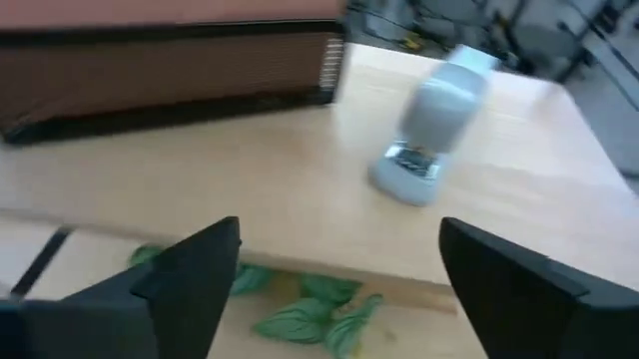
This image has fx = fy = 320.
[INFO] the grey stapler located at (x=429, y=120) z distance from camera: 14.1 cm
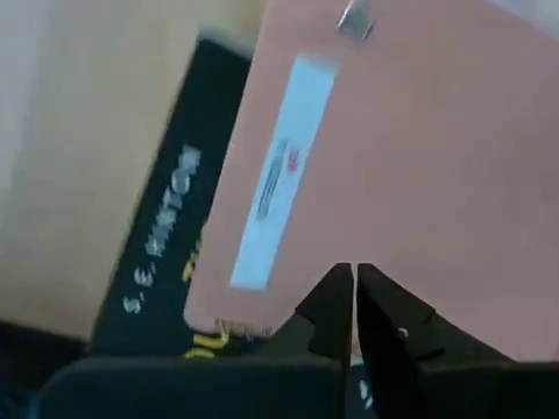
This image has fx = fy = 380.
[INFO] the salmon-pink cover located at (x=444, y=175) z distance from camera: 12.0 cm
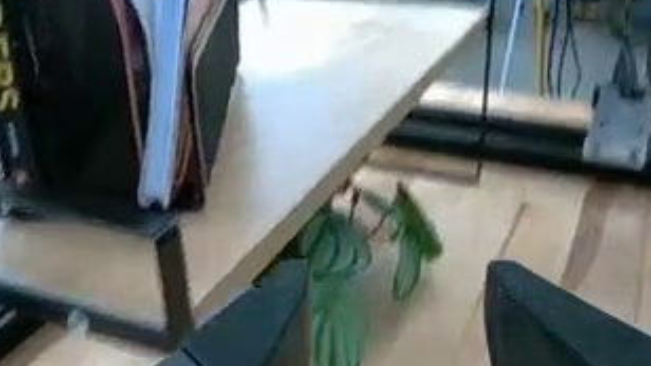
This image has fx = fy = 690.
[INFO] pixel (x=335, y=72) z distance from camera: 39.4 cm
